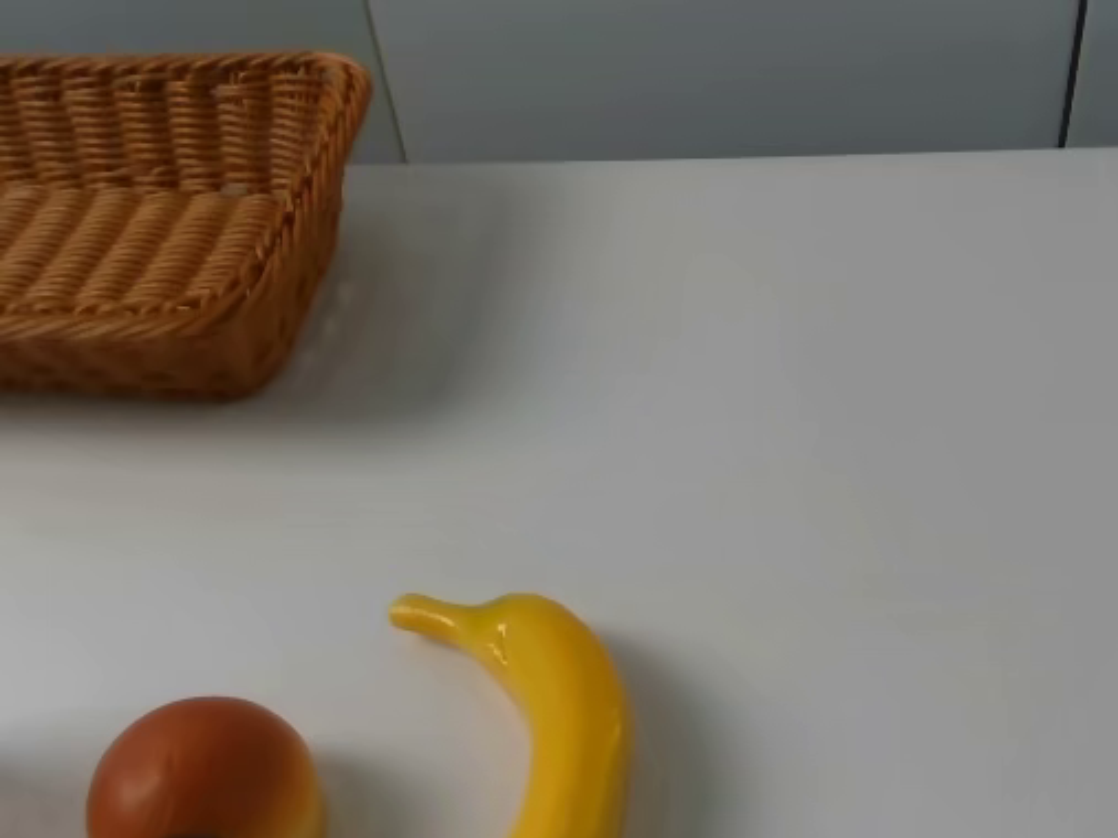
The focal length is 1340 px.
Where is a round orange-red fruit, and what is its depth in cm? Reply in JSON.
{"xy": [210, 797], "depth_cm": 38.2}
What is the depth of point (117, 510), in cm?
51.8
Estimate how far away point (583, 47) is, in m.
0.786
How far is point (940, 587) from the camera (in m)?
0.479
